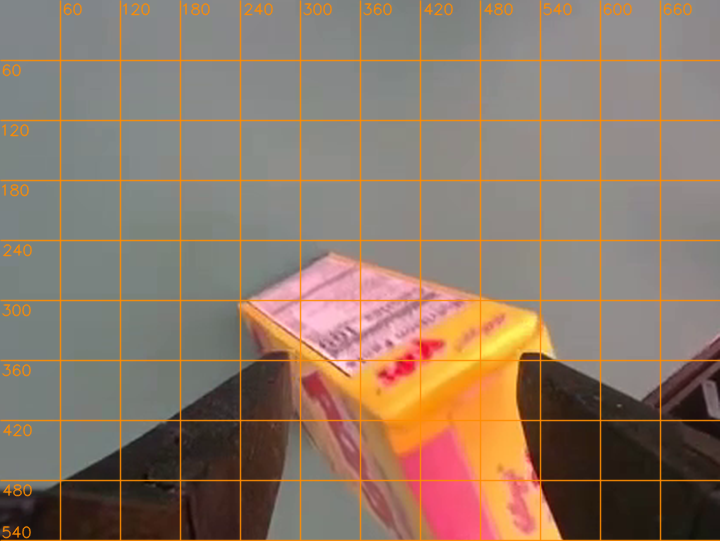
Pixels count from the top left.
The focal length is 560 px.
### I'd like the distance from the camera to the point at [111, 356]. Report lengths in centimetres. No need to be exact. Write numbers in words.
nineteen centimetres

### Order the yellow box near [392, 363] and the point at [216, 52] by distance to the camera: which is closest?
the yellow box near [392, 363]

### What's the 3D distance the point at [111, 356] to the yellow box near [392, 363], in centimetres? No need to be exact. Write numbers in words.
twelve centimetres

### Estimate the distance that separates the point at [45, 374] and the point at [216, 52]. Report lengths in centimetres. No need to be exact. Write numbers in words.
twelve centimetres

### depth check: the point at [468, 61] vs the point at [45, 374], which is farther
the point at [468, 61]

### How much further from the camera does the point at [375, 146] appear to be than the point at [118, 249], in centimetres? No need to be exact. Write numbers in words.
four centimetres

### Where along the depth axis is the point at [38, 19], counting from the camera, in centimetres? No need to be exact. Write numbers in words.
seventeen centimetres

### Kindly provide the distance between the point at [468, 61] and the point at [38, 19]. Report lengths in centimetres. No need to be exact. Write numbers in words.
sixteen centimetres

